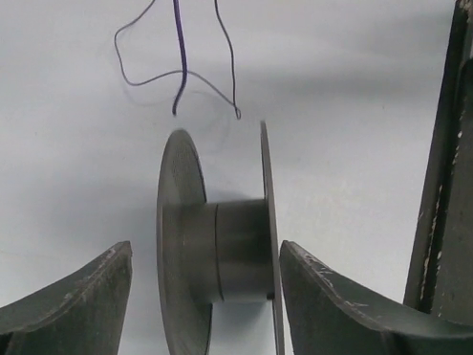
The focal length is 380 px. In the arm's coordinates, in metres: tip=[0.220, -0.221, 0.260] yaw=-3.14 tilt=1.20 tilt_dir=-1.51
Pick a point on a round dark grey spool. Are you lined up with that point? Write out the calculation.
Round dark grey spool: at (235, 251)
Spot straight below the gripper: (237, 281)
Offset right in the image: about 0.000 m
Offset up in the image: about 0.021 m
Image right, in the arm's axes = (cos(yaw), sin(yaw)) = (cos(-3.14), sin(-3.14)) = (-1.000, -0.002)
Image up, in the arm's axes = (-sin(yaw), cos(yaw)) = (0.002, -1.000)
Move = offset right * image right + offset up * image up = 0.000 * (-1.000, -0.002) + 0.021 * (0.002, -1.000) = (0.000, -0.021) m
Target = tip + move = (0.220, -0.221) + (0.000, -0.021) = (0.220, -0.242) m
Distance to move = sqrt(0.000^2 + (-0.021)^2) = 0.021 m
Lined up (within 0.02 m)? 0.021 >= 0.02, so no
